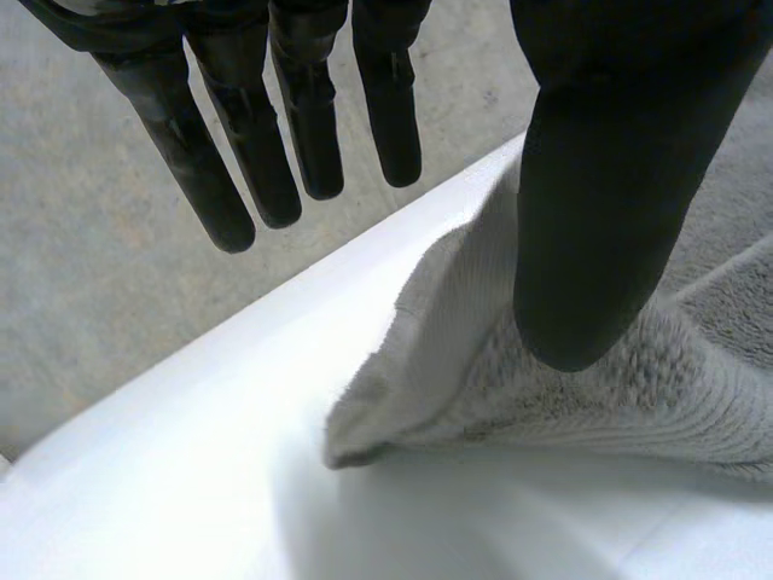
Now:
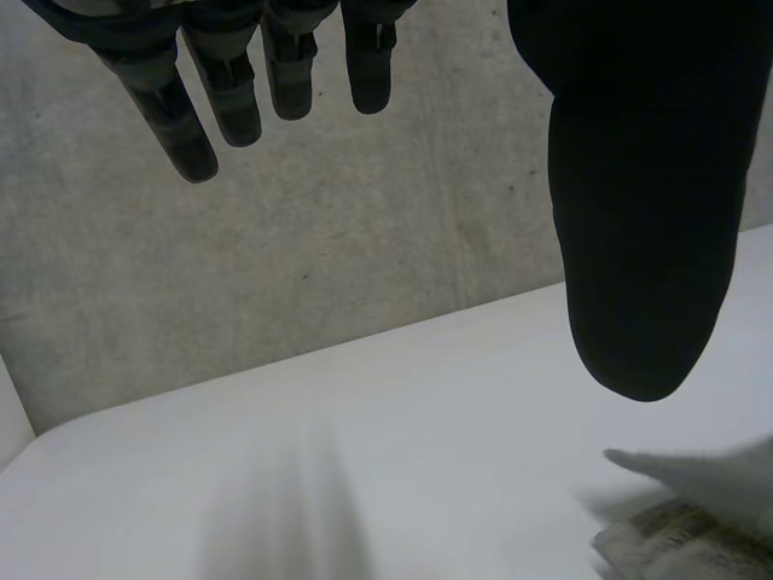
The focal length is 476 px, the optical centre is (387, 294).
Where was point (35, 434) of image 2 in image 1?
[10, 462]
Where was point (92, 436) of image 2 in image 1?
[69, 442]
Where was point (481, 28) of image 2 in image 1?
out of view
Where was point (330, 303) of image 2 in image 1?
[265, 243]
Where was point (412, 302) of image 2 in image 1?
[345, 218]
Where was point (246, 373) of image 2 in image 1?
[205, 336]
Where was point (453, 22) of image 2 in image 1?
out of view
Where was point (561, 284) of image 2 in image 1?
[481, 159]
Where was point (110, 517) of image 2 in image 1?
[111, 495]
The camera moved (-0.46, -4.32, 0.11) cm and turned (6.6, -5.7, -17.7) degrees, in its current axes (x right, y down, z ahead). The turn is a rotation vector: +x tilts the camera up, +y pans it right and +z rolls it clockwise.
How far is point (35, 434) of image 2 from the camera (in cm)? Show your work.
Same point in image 1: (10, 462)
Lens distortion: small
With the camera's turn undone = (10, 462) rotated by (-6.6, 5.7, 17.7) degrees = (32, 397)
Parallax in y = 397 − 434 = -37 px
Pixels from centre = 397 − 294 = 103 px
Depth = (focal length × move down − pixels from centre × move ahead) / parallax = (476 × (-4.32) − 103 × 0.11) / (-37) = (-2056.32 − 11.33) / (-37) = -2067.65 / (-37) = 55.9 cm
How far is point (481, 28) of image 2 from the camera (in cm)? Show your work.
Same point in image 1: out of view, so can't triangulate
Depth ≈ 61.6 cm
